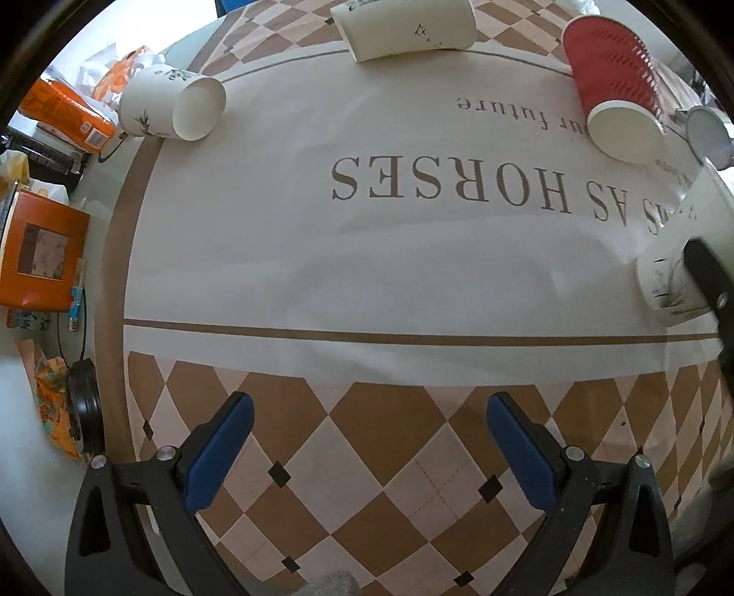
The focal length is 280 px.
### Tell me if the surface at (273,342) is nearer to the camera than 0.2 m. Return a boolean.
true

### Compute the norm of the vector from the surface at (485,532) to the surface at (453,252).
0.167 m or so.

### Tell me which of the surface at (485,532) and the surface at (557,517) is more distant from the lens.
It's the surface at (485,532).

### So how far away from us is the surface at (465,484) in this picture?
About 0.126 m.

